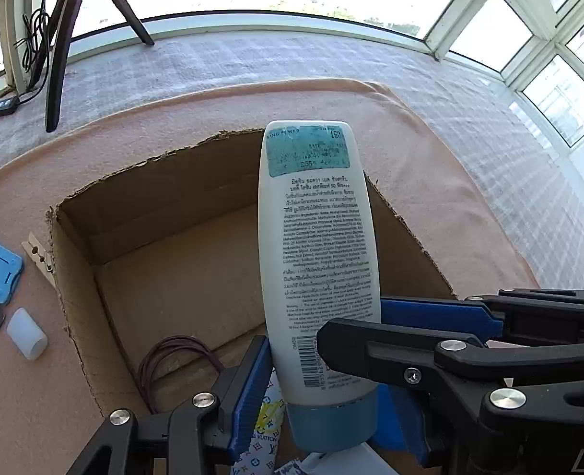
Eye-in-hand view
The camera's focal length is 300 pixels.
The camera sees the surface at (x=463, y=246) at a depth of 0.262m.
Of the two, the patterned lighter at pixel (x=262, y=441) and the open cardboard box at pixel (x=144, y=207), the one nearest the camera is the patterned lighter.
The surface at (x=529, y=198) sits 0.395m from the camera.
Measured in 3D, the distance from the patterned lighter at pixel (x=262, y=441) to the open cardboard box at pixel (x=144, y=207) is 0.140m.
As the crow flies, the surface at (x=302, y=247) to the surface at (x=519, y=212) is 0.421m.
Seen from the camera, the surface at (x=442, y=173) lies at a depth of 0.312m.
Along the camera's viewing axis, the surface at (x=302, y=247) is 0.103m out.
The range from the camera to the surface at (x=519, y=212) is 0.351m.
